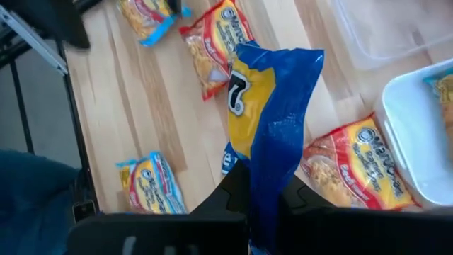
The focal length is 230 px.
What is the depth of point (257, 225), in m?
0.071
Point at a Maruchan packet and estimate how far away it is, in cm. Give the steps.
Pixel: (219, 30)
Opposite edges: (192, 57), (253, 36)
Size in pixels = sqrt((253 - 192)^2 + (57 - 36)^2) = 65 px
Physical size: about 10.3 cm
Distance = focal length * physical size / size in pixels = 230 * 10.3 / 65 = 36.4 cm
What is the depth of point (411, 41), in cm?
30.7
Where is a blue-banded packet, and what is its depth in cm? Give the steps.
Pixel: (148, 181)
Opposite edges: (127, 196), (175, 180)
Size in pixels = sqrt((175 - 127)^2 + (196 - 180)^2) = 51 px
Physical size: about 9.0 cm
Distance = focal length * physical size / size in pixels = 230 * 9.0 / 51 = 40.6 cm
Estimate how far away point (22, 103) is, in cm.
185.5
